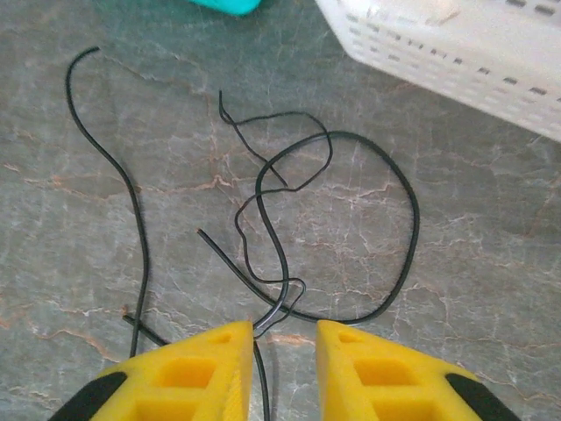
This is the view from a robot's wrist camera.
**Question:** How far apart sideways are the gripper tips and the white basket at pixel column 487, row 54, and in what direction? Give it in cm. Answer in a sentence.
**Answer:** The sideways correction needed to align the end effector with the white basket at pixel column 487, row 54 is 5.9 centimeters right.

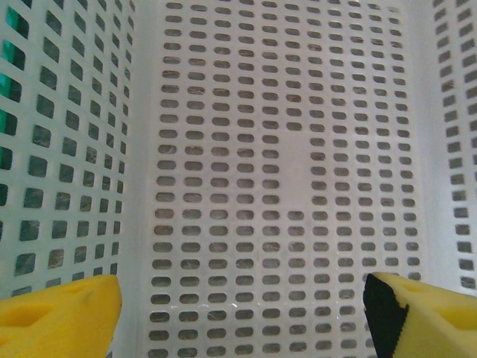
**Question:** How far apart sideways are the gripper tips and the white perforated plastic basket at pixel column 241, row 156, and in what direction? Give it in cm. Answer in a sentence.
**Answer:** The sideways correction needed to align the end effector with the white perforated plastic basket at pixel column 241, row 156 is 0.1 centimeters right.

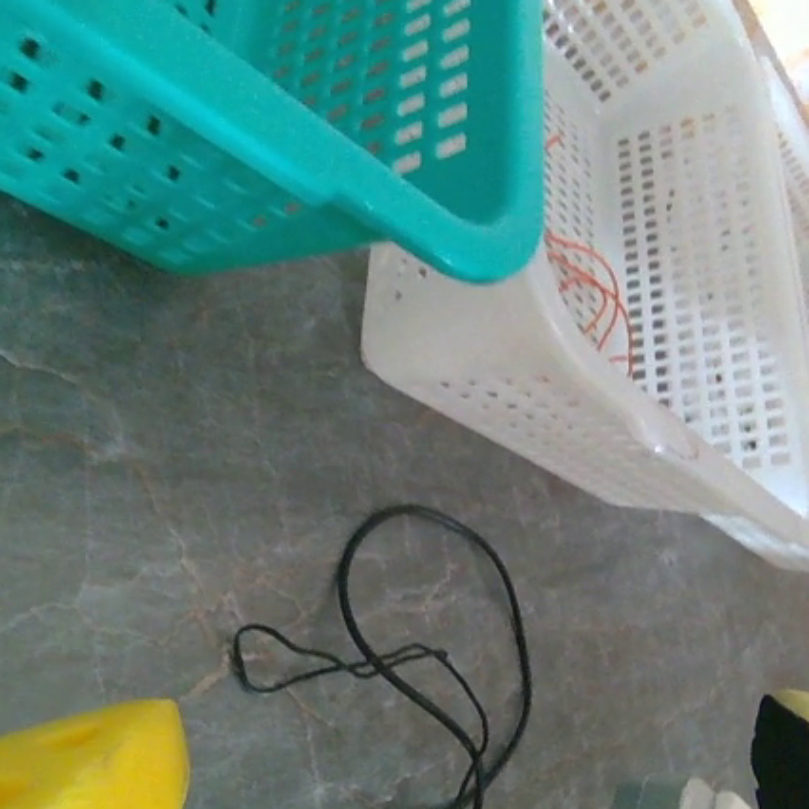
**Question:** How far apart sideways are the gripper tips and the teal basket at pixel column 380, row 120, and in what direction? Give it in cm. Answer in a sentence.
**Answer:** The sideways correction needed to align the end effector with the teal basket at pixel column 380, row 120 is 2.6 centimeters left.

